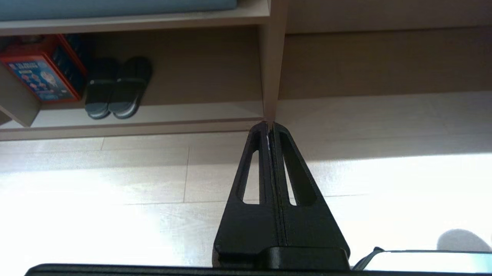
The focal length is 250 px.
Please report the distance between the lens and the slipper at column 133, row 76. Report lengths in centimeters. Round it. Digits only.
89

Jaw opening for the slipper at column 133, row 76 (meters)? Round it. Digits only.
0.10

